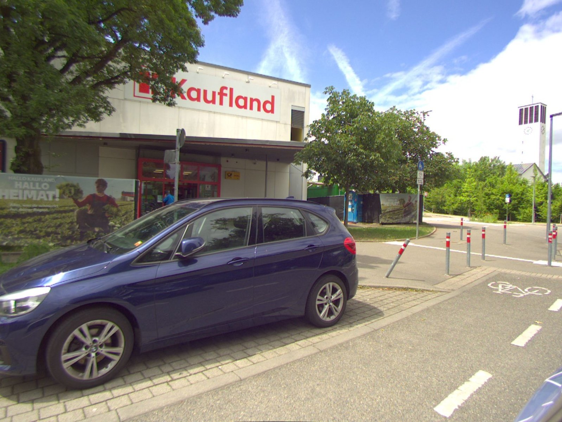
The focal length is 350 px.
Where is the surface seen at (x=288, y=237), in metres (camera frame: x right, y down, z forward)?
(0.09, 0.30, 4.09)

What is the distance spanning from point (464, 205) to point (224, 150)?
4232cm

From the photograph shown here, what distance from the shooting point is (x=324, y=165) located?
15115 millimetres

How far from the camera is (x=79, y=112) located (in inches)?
292

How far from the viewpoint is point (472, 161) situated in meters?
56.7

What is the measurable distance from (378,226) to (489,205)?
32.9 meters

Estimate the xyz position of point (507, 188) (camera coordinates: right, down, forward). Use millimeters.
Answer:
(27845, -2679, 43260)

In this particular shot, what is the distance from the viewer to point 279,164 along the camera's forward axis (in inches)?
1032

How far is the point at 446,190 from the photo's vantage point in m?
53.7

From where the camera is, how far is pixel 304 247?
162 inches

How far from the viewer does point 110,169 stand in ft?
69.7

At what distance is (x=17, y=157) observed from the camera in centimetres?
1333

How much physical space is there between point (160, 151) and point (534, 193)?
141ft

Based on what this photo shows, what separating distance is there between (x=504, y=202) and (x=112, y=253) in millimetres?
49390

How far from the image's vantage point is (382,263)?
8706 millimetres

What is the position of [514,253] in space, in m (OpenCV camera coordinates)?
(7.42, 1.28, 11.21)

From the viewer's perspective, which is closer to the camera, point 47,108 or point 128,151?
point 47,108

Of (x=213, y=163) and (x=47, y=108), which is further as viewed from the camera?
(x=213, y=163)

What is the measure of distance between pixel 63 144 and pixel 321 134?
1513 centimetres

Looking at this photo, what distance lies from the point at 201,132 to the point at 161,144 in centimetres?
374

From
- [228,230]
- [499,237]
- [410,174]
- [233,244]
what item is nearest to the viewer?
[233,244]

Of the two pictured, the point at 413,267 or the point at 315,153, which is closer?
the point at 413,267

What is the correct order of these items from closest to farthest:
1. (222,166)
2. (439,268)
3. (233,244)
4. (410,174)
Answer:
1. (233,244)
2. (439,268)
3. (410,174)
4. (222,166)
